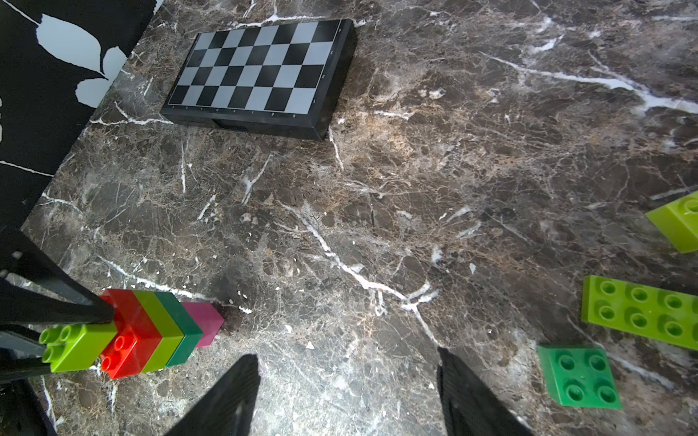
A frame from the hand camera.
What depth does the camera see the spot at (271,323) at? (in centimetres) Reply in plain English. The spot at (271,323) sits about 25.6 cm away.
Estimate how far from the lens the spot at (63,33) is. (in centimetres) Reply in plain English. The spot at (63,33) sits about 46.9 cm away.
Could you work out the distance between the spot at (307,414) and the spot at (63,33)? (in centimetres) Reply in plain English. Estimated: 75.5 cm.
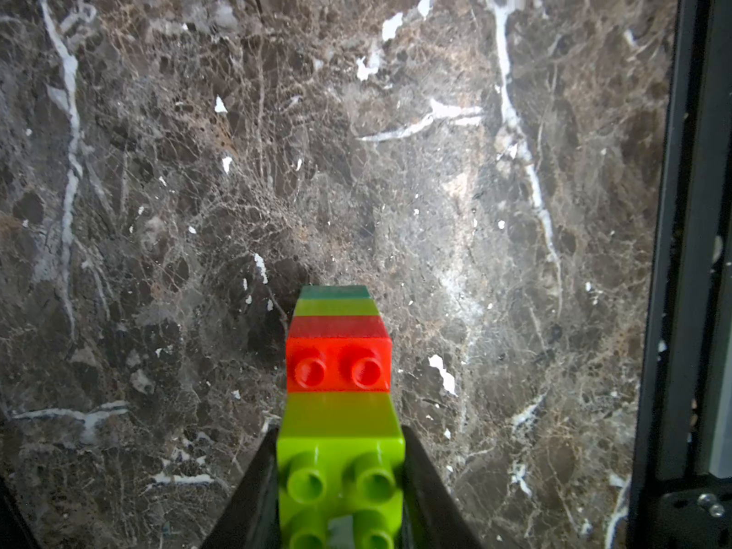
What depth does the camera see the spot at (16,383) at? (in centimetres) Reply in plain English. The spot at (16,383) sits about 16.8 cm away.
Estimate how far from the lens the spot at (213,311) is. (in centimetres) Reply in plain English. The spot at (213,311) sits about 17.9 cm away.
Could you work out the distance between the spot at (93,236) and the spot at (590,505)? (in centimetres) Reply in plain English. Estimated: 38.0 cm.
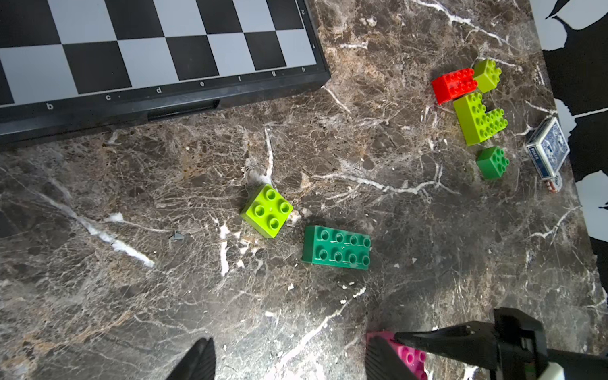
What depth does the camera see the spot at (582,58) at? (in centimetres) Reply in plain English. The spot at (582,58) sits about 59.0 cm away.
Estimate how far from the lens the spot at (521,318) is. (in centimetres) Reply in plain English. The spot at (521,318) sits about 21.1 cm away.
Could you work out the distance between the spot at (64,60) and the spot at (521,318)? (in centimetres) Reply in plain English. Estimated: 35.7 cm.
